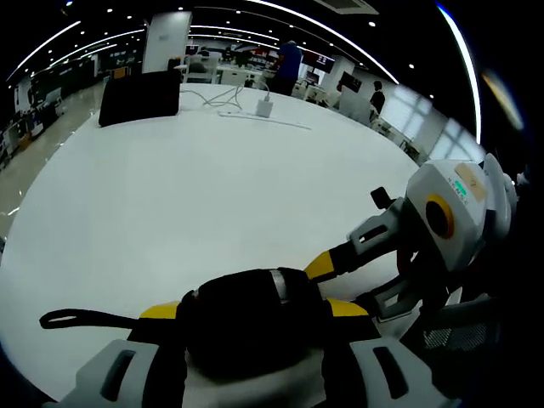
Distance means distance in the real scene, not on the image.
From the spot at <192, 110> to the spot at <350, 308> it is 0.523 meters.
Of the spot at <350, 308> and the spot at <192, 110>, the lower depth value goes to the spot at <350, 308>.
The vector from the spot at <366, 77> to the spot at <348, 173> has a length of 5.948 meters.
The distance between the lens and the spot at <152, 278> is 0.135 meters.
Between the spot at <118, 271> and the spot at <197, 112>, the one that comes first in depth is the spot at <118, 271>.
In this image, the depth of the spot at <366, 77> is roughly 3.579 meters.
